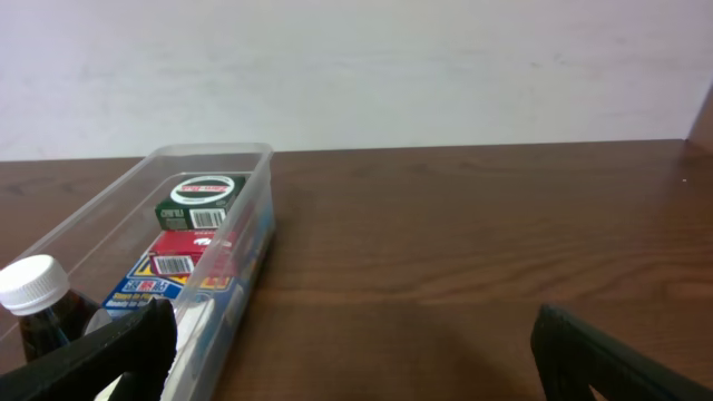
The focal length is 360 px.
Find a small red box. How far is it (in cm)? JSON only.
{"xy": [176, 250], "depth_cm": 30.1}
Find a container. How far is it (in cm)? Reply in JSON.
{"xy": [103, 238], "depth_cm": 30.0}
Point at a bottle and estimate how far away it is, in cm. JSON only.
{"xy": [58, 315], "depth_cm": 20.4}
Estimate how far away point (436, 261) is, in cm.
36.5
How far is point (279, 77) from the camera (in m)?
0.545
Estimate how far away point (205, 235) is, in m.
0.302
